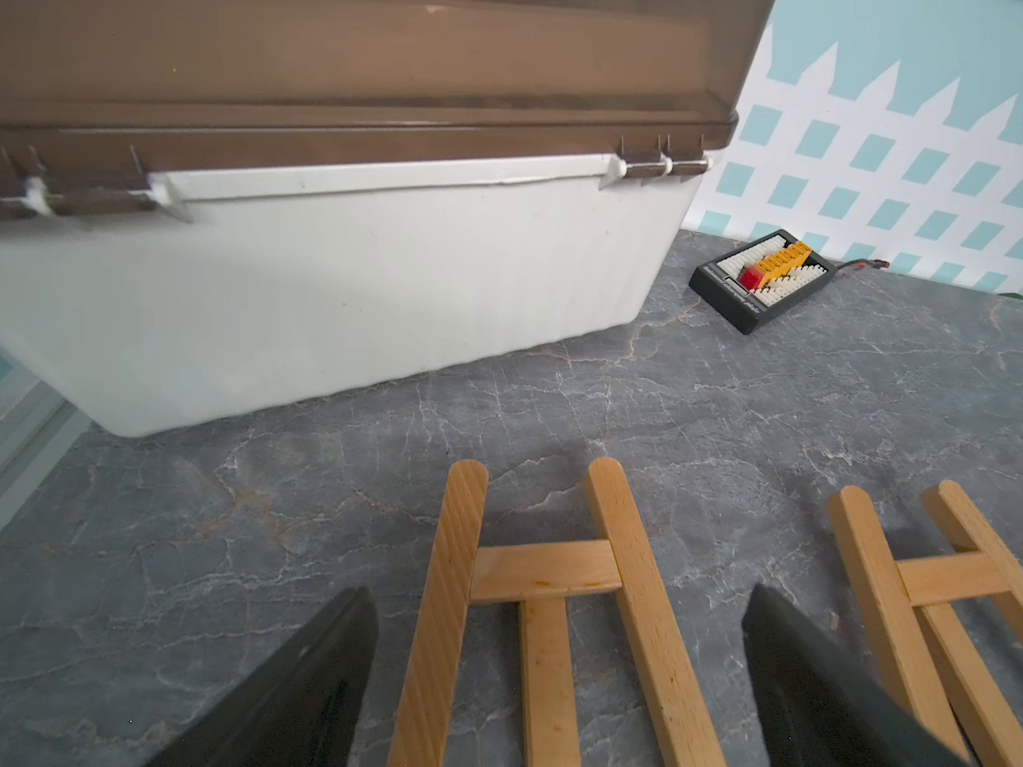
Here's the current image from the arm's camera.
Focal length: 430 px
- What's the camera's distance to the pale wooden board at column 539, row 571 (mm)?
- Approx. 179 millimeters.
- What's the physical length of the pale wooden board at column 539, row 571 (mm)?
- Approx. 61 millimeters.
